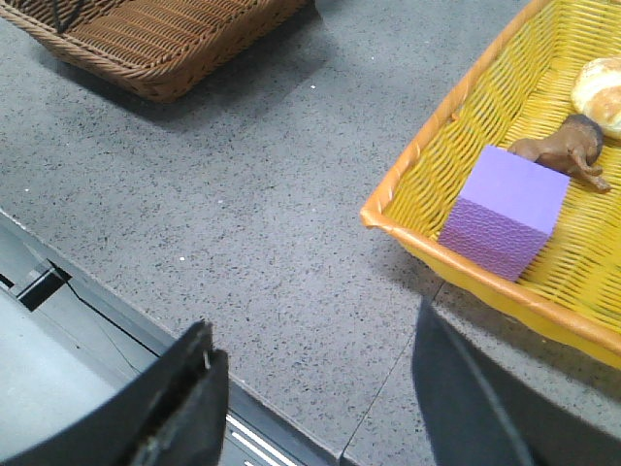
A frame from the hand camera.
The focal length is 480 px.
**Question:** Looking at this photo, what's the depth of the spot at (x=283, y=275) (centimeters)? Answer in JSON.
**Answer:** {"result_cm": 36.2}

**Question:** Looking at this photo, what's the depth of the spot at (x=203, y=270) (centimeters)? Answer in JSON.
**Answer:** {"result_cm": 36.5}

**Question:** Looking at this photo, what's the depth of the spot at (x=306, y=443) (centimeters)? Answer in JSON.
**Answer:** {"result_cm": 29.7}

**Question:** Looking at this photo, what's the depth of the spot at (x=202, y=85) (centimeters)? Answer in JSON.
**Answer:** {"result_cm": 50.4}

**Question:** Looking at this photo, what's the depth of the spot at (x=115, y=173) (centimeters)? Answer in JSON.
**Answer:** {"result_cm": 42.9}

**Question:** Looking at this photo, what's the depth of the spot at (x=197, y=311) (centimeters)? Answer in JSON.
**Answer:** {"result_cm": 34.4}

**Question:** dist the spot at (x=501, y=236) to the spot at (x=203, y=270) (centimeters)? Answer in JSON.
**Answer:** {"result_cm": 21.4}

